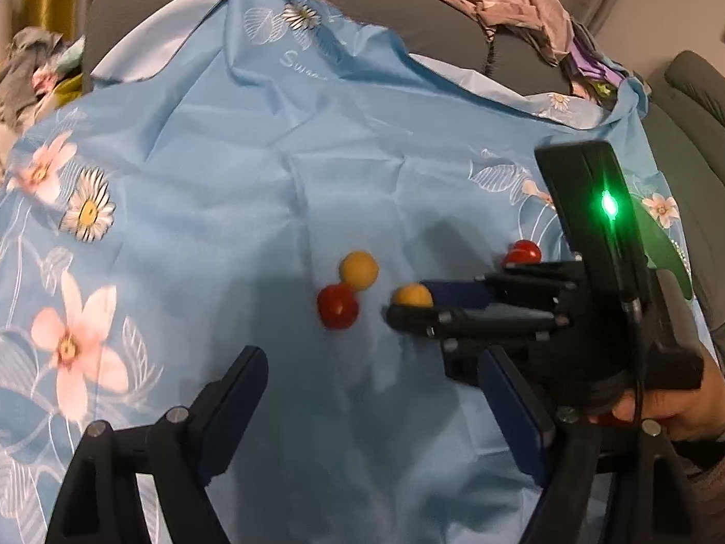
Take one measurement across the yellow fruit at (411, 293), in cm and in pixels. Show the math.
True size: about 2.5 cm
Endpoints: (394, 292), (432, 296)
Size in pixels = sqrt((432 - 394)^2 + (296 - 292)^2) = 38 px
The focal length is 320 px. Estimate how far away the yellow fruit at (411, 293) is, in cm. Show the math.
Distance = focal length * true size / size in pixels = 320 * 2.5 / 38 = 21.1 cm
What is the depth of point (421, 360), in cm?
19.6
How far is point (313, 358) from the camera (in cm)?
17.1
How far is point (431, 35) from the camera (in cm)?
45.5
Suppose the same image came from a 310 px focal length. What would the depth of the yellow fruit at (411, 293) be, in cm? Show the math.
Distance = focal length * true size / size in pixels = 310 * 2.5 / 38 = 20.4 cm
